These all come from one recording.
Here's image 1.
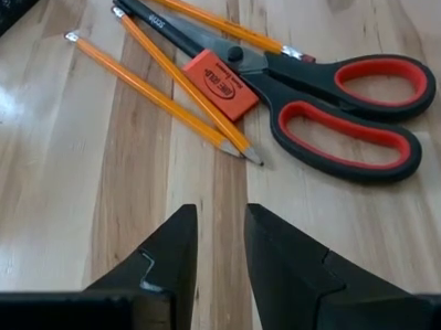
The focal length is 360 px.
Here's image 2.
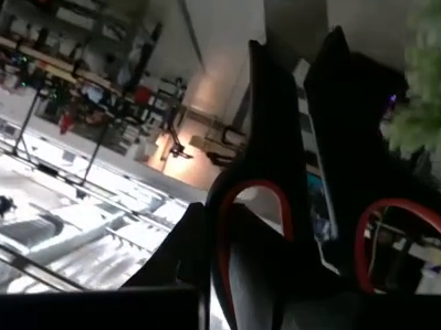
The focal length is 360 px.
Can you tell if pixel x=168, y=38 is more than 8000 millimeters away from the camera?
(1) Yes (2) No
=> 2
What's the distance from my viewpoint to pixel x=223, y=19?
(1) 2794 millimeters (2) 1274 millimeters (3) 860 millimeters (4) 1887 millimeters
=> 1
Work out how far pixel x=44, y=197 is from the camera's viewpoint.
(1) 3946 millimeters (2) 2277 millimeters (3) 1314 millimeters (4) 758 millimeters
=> 1
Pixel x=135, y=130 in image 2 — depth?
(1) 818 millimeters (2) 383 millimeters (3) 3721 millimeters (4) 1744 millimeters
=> 3
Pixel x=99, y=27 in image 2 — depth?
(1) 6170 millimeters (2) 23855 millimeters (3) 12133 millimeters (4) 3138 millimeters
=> 4
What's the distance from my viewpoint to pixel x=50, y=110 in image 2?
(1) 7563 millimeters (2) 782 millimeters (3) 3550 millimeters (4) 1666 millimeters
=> 3
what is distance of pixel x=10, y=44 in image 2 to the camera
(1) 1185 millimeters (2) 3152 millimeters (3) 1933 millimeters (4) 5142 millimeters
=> 2
